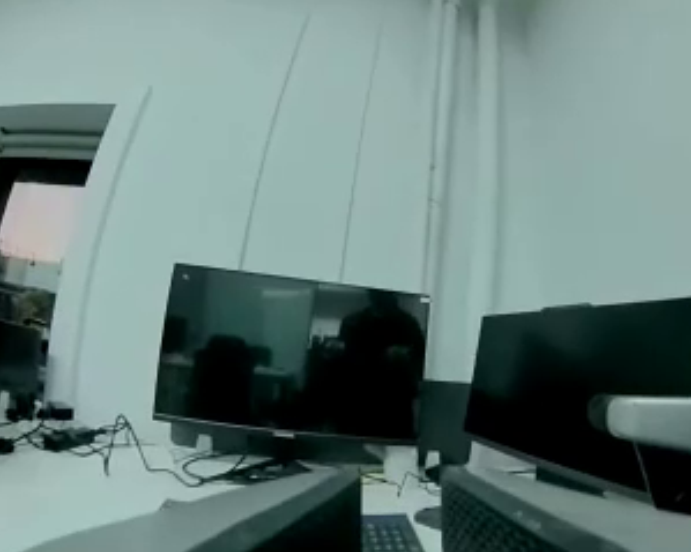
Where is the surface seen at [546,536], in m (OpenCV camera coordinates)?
(0.042, 0.056, 0.055)

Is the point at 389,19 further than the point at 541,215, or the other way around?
the point at 389,19

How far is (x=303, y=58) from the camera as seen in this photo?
123.9 cm

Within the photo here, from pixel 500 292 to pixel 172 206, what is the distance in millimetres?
1098

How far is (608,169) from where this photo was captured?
0.856m

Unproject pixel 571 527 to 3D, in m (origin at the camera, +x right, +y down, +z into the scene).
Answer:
(0.047, 0.054, 0.054)

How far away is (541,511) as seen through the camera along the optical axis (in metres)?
0.065

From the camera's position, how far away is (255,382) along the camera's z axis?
0.762 metres

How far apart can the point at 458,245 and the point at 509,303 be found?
265 millimetres

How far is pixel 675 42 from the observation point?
0.611m

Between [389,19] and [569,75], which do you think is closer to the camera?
[569,75]

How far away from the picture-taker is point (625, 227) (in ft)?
2.545

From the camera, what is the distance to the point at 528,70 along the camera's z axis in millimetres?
1359

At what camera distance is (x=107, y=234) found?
1029 mm

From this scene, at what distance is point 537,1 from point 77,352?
2.405 m

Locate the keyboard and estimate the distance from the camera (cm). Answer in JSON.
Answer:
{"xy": [389, 541], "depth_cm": 45.2}

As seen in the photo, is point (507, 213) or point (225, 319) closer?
point (225, 319)

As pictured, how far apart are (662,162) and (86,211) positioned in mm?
1676
